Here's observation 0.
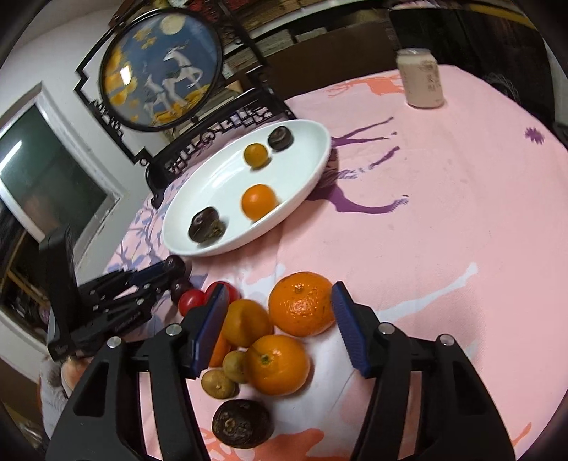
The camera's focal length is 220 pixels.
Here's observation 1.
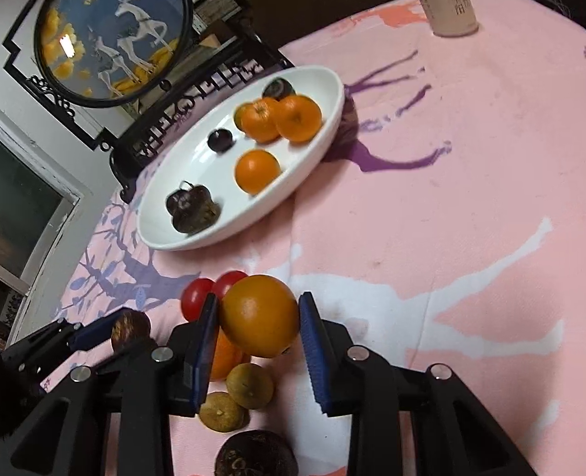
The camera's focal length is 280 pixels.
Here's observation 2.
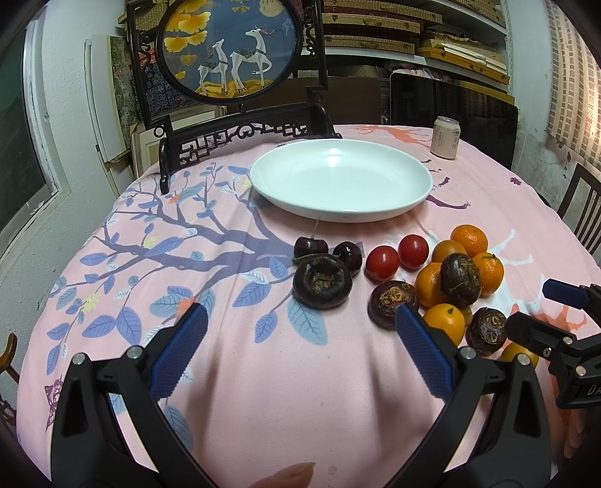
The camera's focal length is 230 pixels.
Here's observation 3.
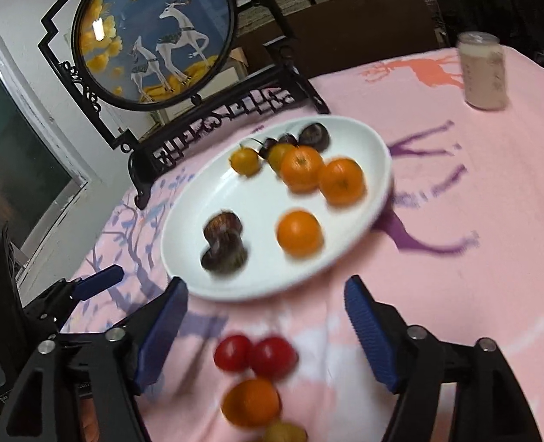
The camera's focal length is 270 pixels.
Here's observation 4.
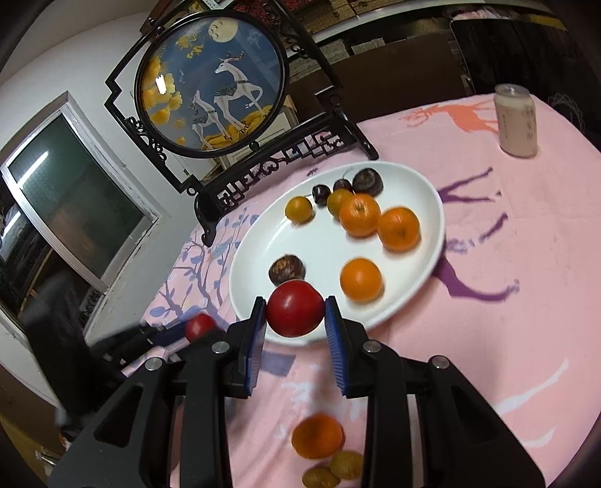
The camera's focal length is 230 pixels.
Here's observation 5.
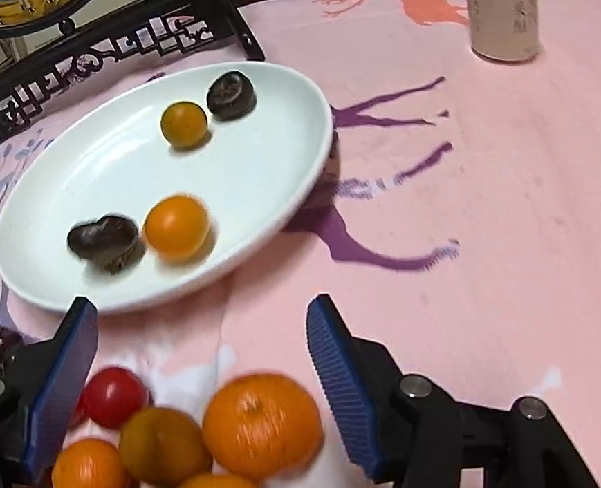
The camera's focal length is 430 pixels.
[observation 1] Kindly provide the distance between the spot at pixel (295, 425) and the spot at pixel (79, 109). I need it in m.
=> about 1.591m
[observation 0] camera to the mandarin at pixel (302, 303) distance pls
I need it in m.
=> about 0.123m
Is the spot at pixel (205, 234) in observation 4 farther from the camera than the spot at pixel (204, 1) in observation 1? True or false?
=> false
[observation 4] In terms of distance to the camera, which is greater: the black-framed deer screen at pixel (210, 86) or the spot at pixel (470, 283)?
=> the black-framed deer screen at pixel (210, 86)
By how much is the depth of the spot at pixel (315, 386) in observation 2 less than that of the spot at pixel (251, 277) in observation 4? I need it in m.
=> 0.159m
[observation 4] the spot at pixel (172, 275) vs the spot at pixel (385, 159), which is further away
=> the spot at pixel (172, 275)
